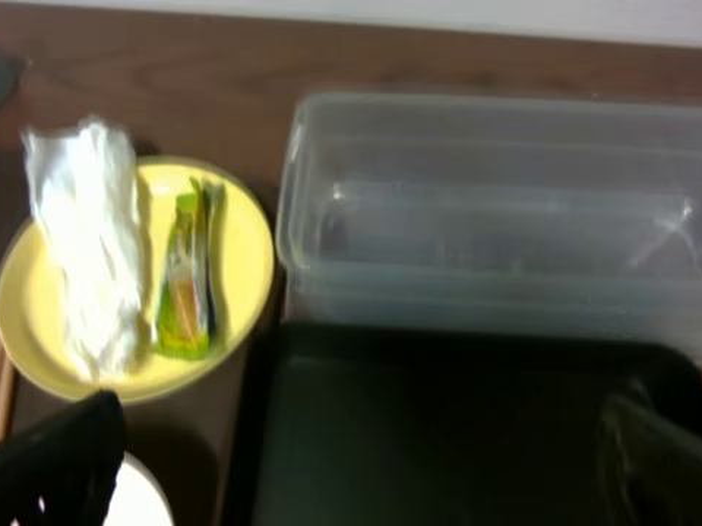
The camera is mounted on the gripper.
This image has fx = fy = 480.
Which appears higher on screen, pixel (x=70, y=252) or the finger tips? pixel (x=70, y=252)
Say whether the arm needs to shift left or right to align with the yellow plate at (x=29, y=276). left
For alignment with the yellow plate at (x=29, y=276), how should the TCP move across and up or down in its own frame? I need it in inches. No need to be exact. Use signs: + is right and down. [-9, 3]
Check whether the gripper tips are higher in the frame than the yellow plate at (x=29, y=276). no
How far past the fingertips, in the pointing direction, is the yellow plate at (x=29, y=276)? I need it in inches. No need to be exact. 9
